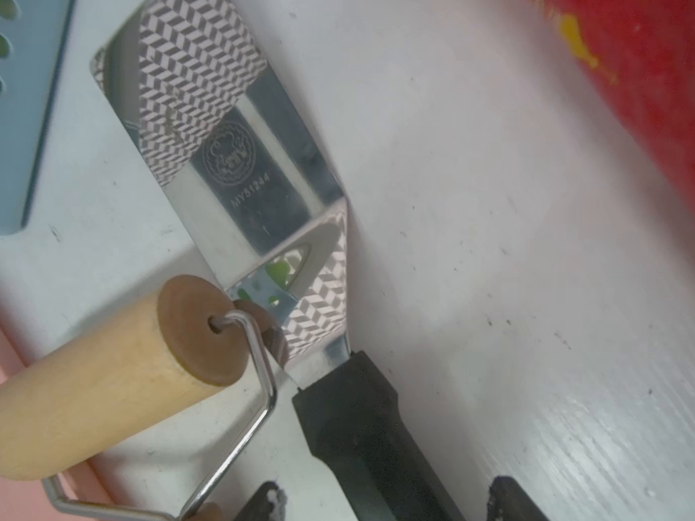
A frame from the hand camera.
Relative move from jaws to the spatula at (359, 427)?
left 4 millimetres, up 10 millimetres, forward 12 millimetres

